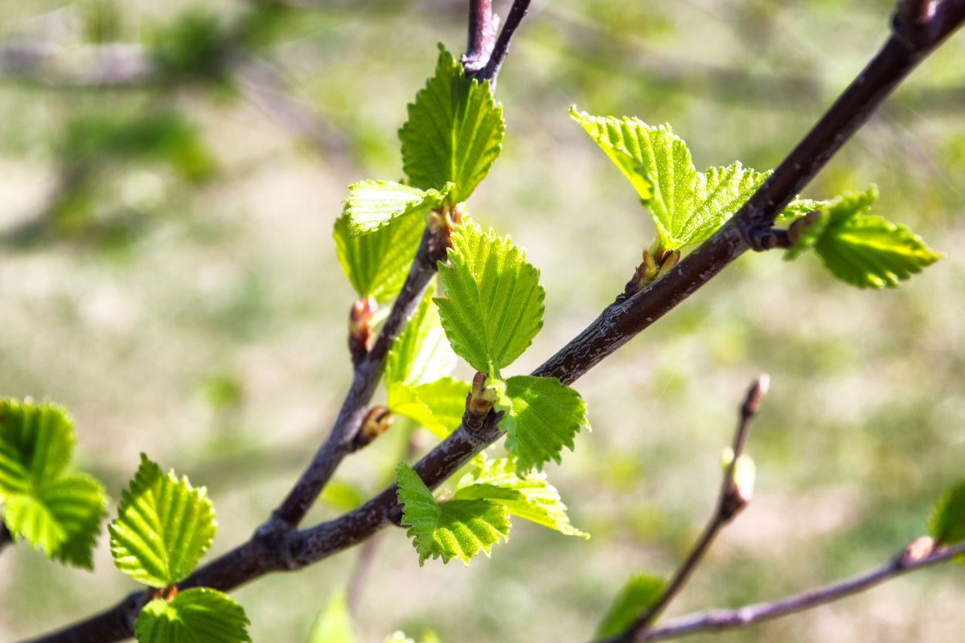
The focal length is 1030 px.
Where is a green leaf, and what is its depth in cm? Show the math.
Location: (671, 178)
Opposite edges: (571, 108), (728, 218)
Apparent size = √((728 − 571)² + (218 − 108)²) = 192 px
True size ≈ 3.1 cm
Distance from the camera = focal length × true size / apparent size = 1030 × 3.1 / 192 = 16.6 cm
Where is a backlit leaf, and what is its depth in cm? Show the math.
Location: (450, 131)
Opposite edges: (449, 201), (458, 62)
Apparent size = √((458 − 449)² + (201 − 62)²) = 139 px
True size ≈ 2.4 cm
Distance from the camera = focal length × true size / apparent size = 1030 × 2.4 / 139 = 17.8 cm
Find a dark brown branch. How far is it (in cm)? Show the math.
Location: (355, 397)
Opposite edges: (285, 527), (428, 232)
Apparent size = √((428 − 285)² + (527 − 232)²) = 328 px
True size ≈ 6.4 cm
Distance from the camera = focal length × true size / apparent size = 1030 × 6.4 / 328 = 20.1 cm
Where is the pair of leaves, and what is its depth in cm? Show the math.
Location: (501, 337)
Opposite edges: (462, 226), (551, 459)
Apparent size = √((551 − 462)² + (459 − 226)²) = 249 px
True size ≈ 4.0 cm
Distance from the camera = focal length × true size / apparent size = 1030 × 4.0 / 249 = 16.5 cm
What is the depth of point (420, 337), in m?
0.200
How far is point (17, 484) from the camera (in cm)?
21.4
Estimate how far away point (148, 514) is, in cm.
18.8
